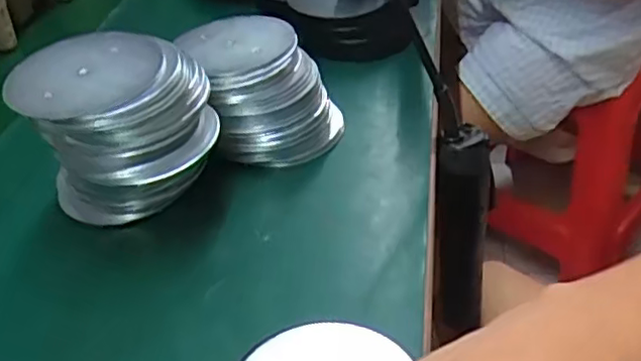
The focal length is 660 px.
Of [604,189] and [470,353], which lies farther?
[604,189]

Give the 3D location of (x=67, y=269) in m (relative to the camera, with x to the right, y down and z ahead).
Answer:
(-0.156, 0.055, 0.403)

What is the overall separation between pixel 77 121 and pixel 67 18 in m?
0.47

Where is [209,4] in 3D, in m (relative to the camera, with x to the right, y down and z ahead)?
(-0.120, -0.190, 0.702)

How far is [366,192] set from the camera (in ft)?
1.43

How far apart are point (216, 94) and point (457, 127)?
17.5 cm

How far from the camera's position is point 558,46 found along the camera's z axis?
0.96 m

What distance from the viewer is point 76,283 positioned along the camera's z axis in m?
0.39

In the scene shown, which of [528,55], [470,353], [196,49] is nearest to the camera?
[470,353]

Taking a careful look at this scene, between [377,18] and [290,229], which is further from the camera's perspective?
[377,18]

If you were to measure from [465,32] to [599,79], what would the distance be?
0.29 metres

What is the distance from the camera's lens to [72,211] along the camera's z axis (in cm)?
43.6

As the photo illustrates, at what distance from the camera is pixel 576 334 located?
0.884 feet

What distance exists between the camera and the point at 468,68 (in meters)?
1.04

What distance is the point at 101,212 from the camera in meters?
0.43

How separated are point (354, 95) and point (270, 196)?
13.8cm

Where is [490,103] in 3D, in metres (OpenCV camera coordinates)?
(0.258, -0.118, 1.009)

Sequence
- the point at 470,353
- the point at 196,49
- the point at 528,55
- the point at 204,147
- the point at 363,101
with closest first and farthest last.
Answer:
1. the point at 470,353
2. the point at 204,147
3. the point at 196,49
4. the point at 363,101
5. the point at 528,55

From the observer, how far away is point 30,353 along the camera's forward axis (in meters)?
0.36

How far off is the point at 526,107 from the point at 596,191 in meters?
0.40

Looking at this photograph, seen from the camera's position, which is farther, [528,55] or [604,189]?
[604,189]

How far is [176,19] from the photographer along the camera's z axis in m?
0.72

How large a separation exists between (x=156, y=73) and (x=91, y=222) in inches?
4.58
